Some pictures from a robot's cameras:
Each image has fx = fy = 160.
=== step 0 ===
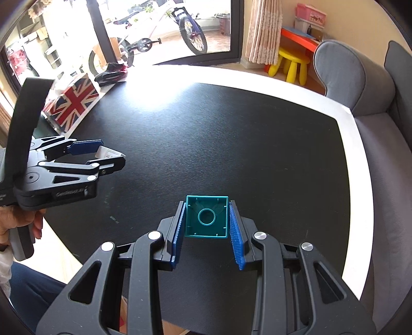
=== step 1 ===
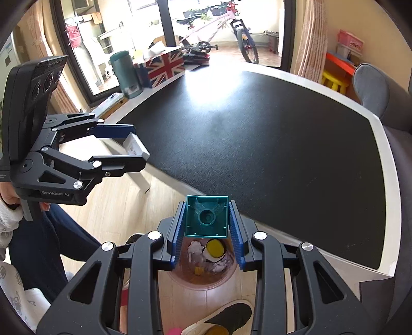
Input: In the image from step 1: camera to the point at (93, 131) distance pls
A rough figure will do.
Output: 15 cm
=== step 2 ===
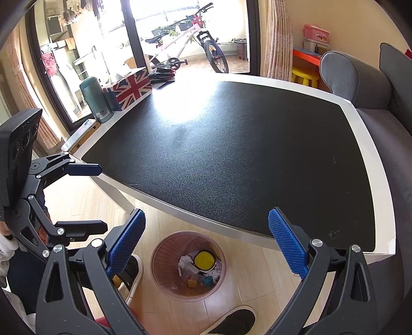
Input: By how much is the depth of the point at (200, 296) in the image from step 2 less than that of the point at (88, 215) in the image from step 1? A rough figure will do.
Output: 38 cm
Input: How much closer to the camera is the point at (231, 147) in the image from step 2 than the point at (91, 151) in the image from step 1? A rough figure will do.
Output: 71 cm
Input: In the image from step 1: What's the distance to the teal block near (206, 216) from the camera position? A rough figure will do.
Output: 11 cm
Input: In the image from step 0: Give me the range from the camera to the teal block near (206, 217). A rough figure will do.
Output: 11 cm
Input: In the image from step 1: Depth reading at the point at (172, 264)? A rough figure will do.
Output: 6 cm
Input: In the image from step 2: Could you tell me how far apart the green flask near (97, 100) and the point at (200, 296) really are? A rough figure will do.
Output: 63 cm
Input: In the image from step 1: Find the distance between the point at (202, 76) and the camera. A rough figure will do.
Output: 45 cm
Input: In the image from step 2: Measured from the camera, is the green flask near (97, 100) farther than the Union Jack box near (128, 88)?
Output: no
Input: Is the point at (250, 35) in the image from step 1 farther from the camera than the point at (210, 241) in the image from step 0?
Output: yes
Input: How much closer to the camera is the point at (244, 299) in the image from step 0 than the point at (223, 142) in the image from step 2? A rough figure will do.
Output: 14 cm
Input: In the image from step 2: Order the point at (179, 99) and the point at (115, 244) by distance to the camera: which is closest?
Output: the point at (115, 244)
